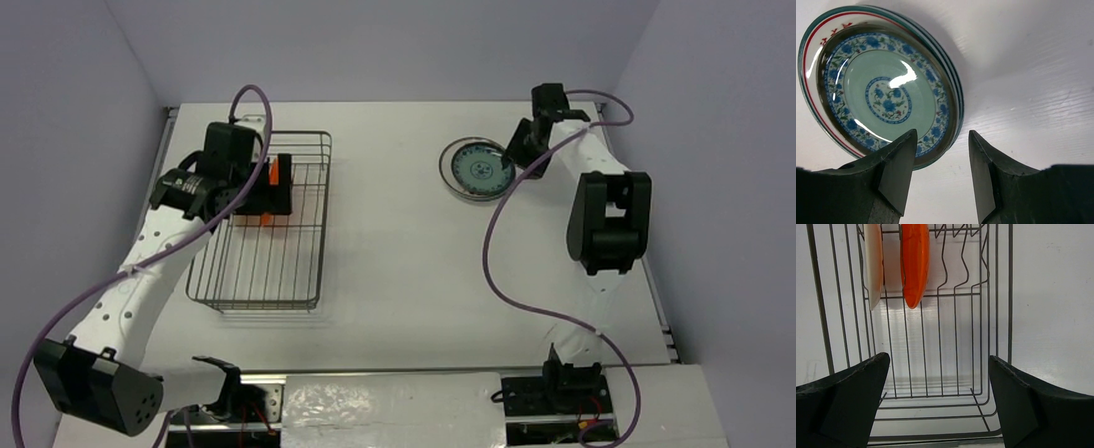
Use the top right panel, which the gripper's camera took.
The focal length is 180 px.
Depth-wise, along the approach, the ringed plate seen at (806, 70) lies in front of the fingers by 7 centimeters.
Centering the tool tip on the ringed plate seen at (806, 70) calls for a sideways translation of 14 centimeters left.
